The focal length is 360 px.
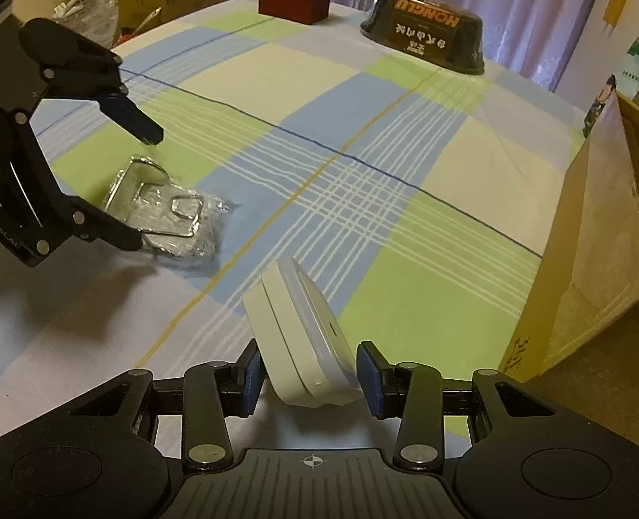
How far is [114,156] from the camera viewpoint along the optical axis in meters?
0.272

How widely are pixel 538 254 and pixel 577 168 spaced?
0.117 meters

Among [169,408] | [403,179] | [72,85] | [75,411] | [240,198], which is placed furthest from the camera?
[403,179]

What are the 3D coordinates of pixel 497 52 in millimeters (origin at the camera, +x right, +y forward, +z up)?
(711, 1138, 821)

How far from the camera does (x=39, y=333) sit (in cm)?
17.3

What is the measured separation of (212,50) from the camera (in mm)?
414

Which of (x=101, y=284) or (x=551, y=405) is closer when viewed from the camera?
(x=551, y=405)

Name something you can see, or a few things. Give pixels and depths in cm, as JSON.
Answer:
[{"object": "white plug adapter", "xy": [299, 339], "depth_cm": 12.1}, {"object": "cardboard box", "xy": [604, 238], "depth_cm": 13.9}]

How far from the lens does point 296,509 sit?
0.143ft

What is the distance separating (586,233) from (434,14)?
1.389 ft

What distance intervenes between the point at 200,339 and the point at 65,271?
11.3 cm

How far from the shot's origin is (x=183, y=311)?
199 mm

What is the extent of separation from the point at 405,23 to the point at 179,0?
3.084ft

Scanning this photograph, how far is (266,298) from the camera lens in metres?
0.134

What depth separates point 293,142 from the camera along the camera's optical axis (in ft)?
1.003

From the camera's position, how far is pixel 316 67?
403mm

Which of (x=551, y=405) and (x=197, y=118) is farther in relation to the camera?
(x=197, y=118)

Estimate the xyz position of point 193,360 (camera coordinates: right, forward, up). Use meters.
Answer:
(-0.068, 0.182, -0.055)
